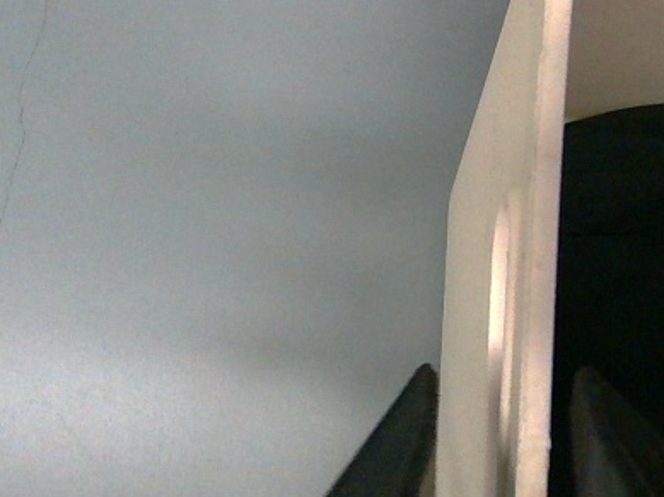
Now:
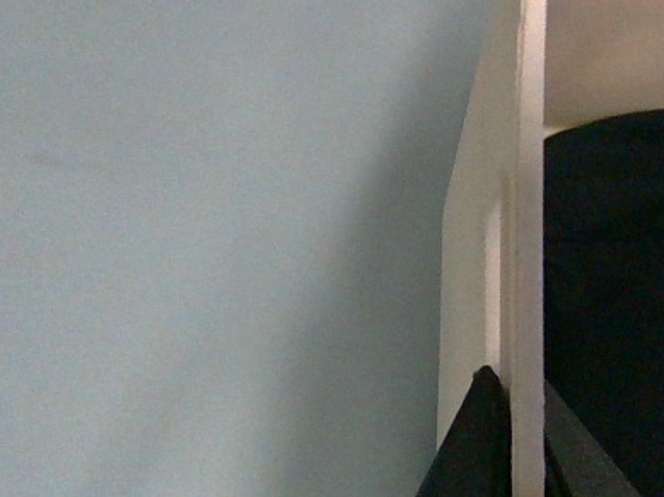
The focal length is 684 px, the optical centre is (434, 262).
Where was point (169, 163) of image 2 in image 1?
[104, 35]
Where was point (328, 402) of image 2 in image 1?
[317, 346]
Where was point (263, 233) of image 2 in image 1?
[230, 127]
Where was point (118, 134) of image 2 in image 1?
out of view
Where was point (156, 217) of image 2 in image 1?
[88, 107]
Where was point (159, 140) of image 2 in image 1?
[89, 5]
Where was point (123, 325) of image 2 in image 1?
[51, 248]
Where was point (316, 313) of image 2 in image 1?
[300, 232]
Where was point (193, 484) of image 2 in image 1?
[147, 450]
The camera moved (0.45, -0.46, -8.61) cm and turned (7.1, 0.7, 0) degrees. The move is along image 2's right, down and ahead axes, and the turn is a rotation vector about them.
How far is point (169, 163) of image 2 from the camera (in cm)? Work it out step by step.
Match in image 1: (104, 35)
Lens distortion: small
With the camera's turn undone = (104, 35) rotated by (-7.1, -0.7, 0) degrees = (105, 125)
Shift in x = 105 - 169 = -64 px
Pixels from centre = 105 - 434 = -329 px
Depth = (focal length × move right - pixels from centre × move ahead) / shift = (684 × 0.45 - (-329) × (-8.61)) / (-64) = (307.8 - 2832.69) / (-64) = -2524.89 / (-64) = 39.5 cm
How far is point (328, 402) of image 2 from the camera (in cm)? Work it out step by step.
Match in image 1: (317, 346)
Lens distortion: small
With the camera's turn undone = (317, 346) rotated by (-7.1, -0.7, 0) degrees = (306, 434)
Shift in y = 434 - 402 = 32 px
Pixels from centre = 434 - 262 = 172 px
Depth = (focal length × move down - pixels from centre × move ahead) / shift = (684 × (-0.46) - 172 × (-8.61)) / 32 = (-314.64 - (-1480.92)) / 32 = 1166.28 / 32 = 36.4 cm
